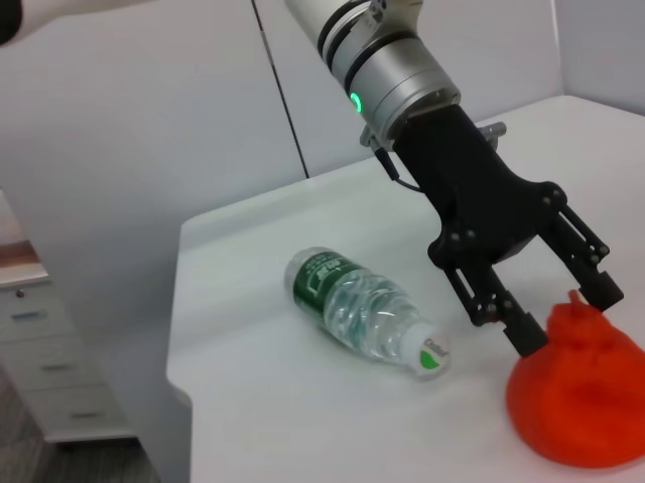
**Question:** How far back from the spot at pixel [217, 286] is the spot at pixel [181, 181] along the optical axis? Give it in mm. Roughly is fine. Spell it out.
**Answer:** Two hundred eleven millimetres.

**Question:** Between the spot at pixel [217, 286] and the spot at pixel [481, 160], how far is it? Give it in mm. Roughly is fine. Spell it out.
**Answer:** Three hundred seventy-nine millimetres.

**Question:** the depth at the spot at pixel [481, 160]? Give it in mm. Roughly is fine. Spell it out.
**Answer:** Three hundred fifty-three millimetres.

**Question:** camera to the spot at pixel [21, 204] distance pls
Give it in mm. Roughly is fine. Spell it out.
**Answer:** Eight hundred thirty-five millimetres.

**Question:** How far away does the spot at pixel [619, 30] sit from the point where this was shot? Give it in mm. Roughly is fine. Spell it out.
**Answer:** Seven hundred sixty-five millimetres.

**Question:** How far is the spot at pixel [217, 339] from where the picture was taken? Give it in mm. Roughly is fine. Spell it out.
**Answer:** Five hundred fifty-five millimetres.

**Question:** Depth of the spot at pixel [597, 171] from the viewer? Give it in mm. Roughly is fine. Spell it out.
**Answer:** Six hundred fifty-seven millimetres.

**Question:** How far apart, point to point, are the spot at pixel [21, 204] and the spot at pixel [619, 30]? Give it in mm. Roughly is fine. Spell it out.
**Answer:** Eight hundred eight millimetres.

